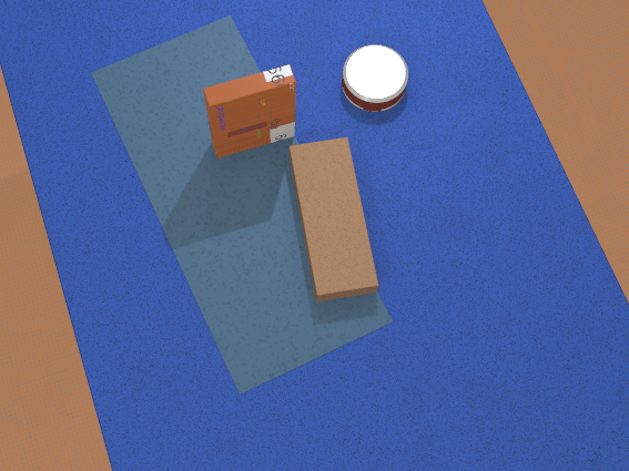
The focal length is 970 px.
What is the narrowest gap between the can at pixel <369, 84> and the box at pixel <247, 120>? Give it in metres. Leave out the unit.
0.082

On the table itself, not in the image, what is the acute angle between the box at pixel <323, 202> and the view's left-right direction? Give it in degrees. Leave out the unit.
80

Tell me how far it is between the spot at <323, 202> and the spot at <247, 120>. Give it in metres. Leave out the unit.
0.137

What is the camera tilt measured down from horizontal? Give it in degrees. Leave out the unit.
71

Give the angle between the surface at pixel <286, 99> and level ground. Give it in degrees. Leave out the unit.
90

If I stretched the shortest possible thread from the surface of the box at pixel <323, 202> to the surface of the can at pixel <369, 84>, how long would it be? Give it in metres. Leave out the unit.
0.056

